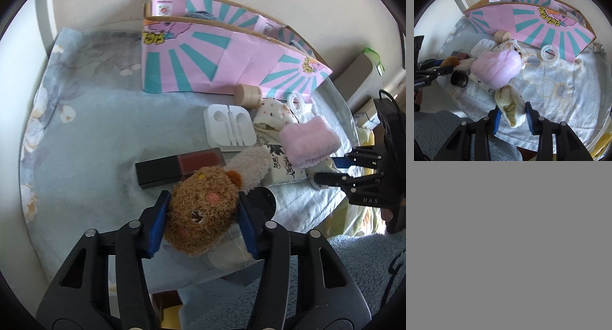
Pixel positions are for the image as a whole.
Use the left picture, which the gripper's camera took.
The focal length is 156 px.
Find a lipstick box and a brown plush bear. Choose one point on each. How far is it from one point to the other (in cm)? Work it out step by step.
Lipstick box: pixel (177, 169), depth ~ 14.2 cm
Brown plush bear: pixel (203, 211), depth ~ 10.0 cm
Difference across the image ~ 3.5 cm
Depth difference = 14.2 - 10.0 = 4.2 cm
Straight-line distance = sqrt(difference across the image**2 + depth difference**2) = sqrt(3.5**2 + 4.2**2) = 5.5 cm
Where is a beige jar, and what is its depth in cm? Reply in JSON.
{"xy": [247, 95], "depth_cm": 18.0}
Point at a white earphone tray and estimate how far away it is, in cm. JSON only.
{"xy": [229, 128], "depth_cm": 17.5}
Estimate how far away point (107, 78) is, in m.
0.167
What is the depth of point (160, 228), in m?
0.089
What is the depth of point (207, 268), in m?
0.131
